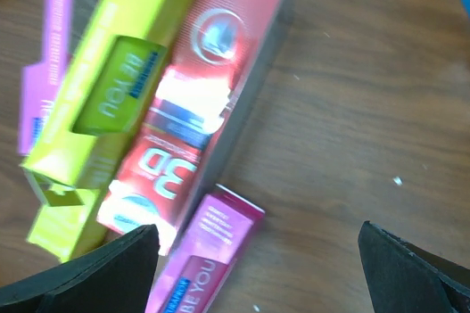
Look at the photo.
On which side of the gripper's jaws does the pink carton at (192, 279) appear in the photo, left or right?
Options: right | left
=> left
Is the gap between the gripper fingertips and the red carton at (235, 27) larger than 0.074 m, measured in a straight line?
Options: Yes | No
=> Yes
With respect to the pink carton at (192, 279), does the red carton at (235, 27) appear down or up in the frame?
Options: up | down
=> up
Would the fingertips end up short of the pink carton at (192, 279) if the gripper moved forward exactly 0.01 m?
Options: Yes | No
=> Yes
